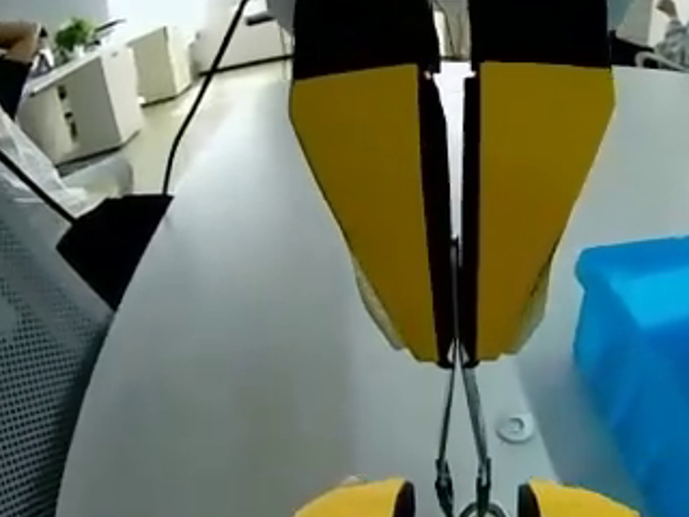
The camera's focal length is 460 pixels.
From the viewpoint of this photo, pixel [179, 451] is 18.2 centimeters away.
Measured from the camera, pixel [560, 352] is 19.0 centimeters away.
By my estimate, pixel [382, 502] is 8.8 centimeters from the camera.
